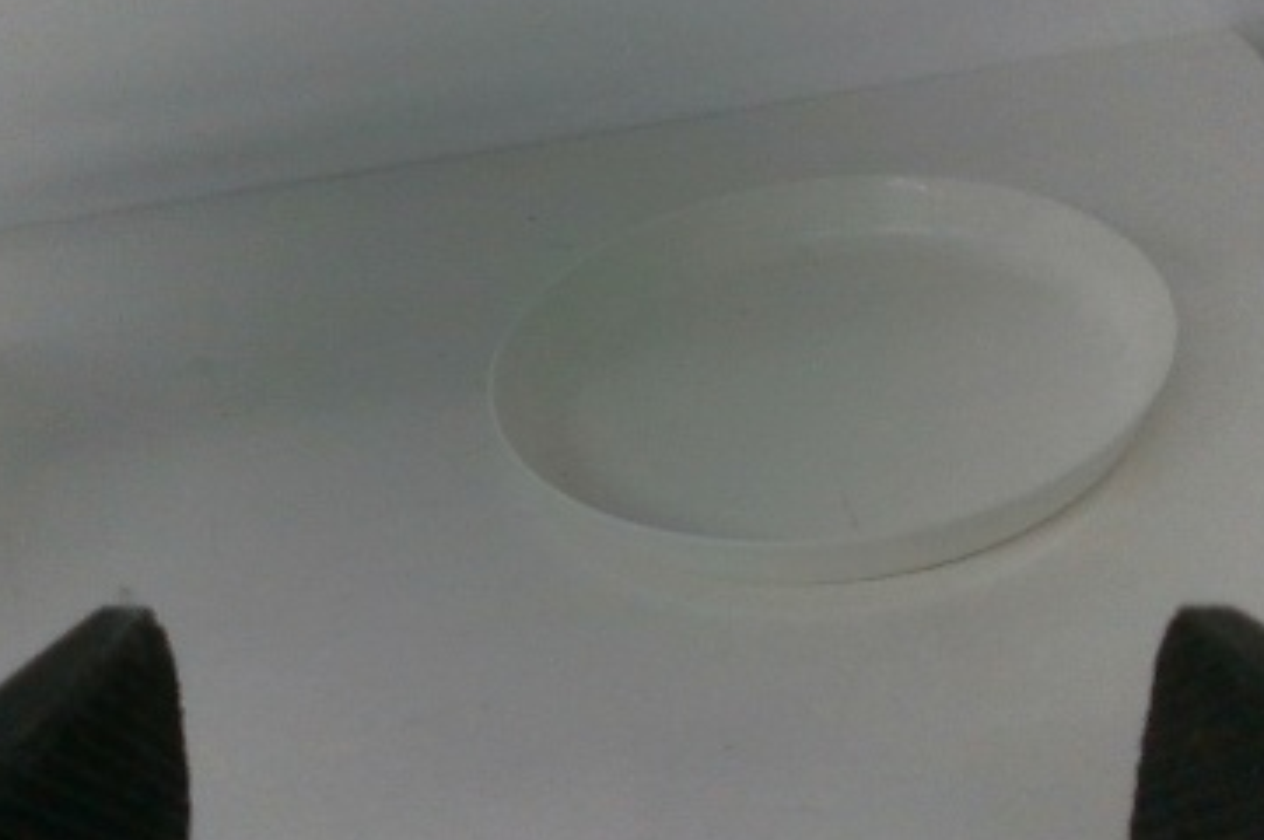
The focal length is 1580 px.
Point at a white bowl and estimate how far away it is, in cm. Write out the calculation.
Pixel: (842, 372)
Edge pixels: (507, 439), (1179, 320)
Apparent size = √((1179 - 507)² + (439 - 320)²) = 682 px
True size ≈ 18.1 cm
Distance = focal length × true size / apparent size = 1580 × 18.1 / 682 = 41.9 cm
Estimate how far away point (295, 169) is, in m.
0.643
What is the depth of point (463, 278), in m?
0.552
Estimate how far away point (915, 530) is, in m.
0.360
